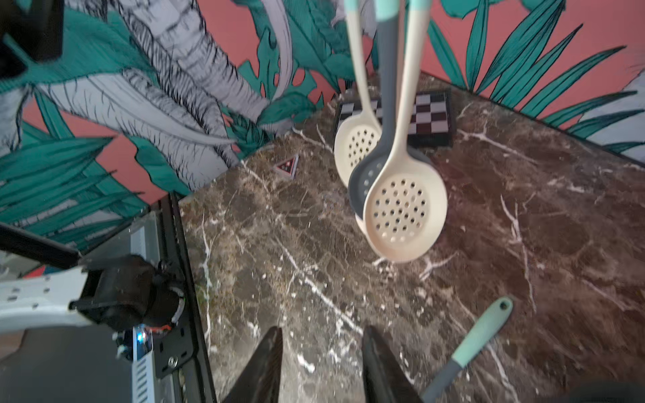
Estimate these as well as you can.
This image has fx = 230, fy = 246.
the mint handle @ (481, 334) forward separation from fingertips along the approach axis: 12 cm
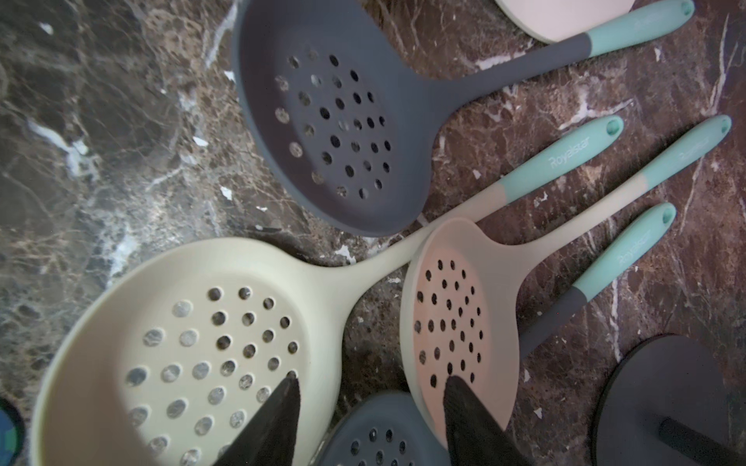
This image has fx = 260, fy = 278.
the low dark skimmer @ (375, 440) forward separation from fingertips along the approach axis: 2 cm
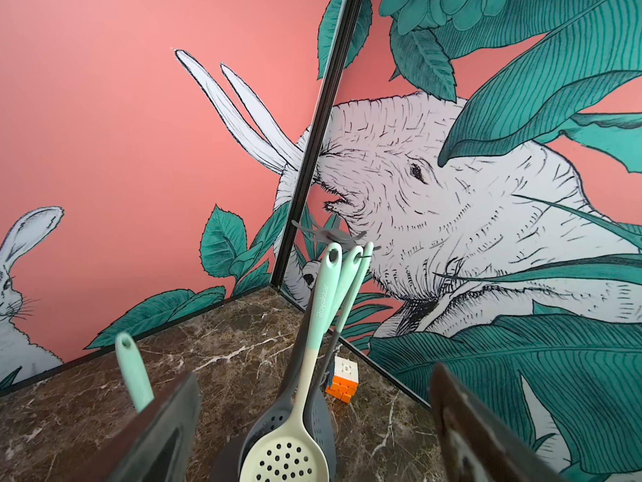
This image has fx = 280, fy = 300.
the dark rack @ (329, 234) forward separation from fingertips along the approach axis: 20 cm
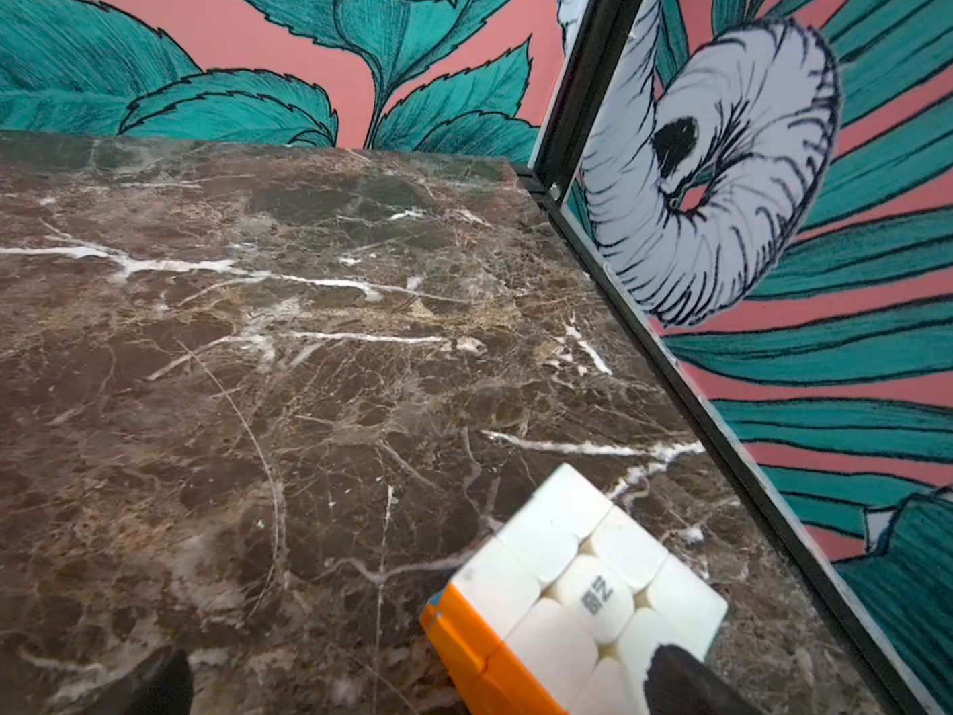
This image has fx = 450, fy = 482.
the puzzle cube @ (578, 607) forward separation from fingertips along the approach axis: 2 cm
